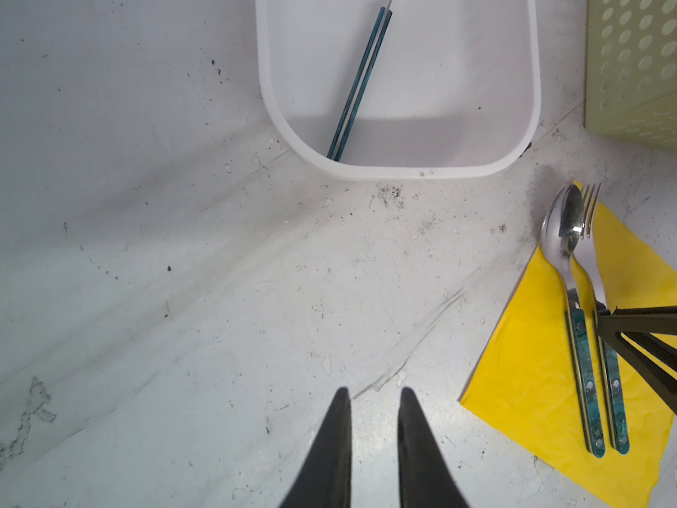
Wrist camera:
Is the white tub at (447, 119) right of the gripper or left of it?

right

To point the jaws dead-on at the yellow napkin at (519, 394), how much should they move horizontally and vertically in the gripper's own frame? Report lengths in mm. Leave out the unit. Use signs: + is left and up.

[-116, -129]

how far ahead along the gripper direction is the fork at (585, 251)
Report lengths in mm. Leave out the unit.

166

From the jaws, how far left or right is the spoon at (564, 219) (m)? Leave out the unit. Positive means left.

-0.149

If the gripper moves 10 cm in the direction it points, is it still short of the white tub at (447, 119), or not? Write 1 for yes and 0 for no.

1

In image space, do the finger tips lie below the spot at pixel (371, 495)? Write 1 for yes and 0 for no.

0

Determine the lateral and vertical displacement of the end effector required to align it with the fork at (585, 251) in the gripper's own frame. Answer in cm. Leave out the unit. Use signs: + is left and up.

[-18.3, -4.4]

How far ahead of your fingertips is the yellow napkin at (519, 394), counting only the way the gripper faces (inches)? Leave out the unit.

4.0

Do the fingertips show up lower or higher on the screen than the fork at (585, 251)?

lower

